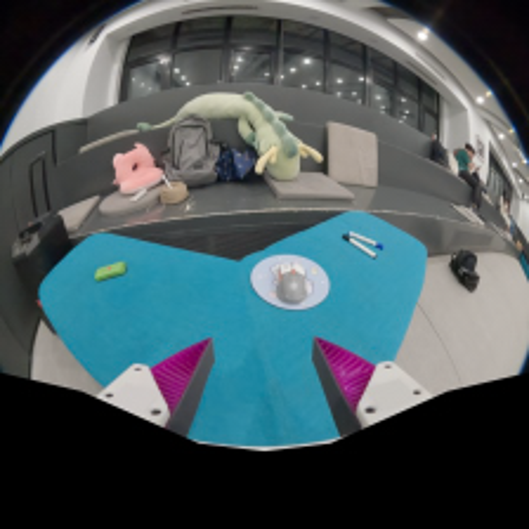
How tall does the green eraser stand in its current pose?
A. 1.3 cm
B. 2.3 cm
B. 2.3 cm
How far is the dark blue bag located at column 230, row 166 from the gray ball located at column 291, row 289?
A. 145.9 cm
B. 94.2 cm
B. 94.2 cm
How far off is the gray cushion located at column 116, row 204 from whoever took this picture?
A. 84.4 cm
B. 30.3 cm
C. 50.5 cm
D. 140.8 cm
A. 84.4 cm
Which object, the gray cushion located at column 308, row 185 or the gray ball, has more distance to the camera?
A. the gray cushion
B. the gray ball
A. the gray cushion
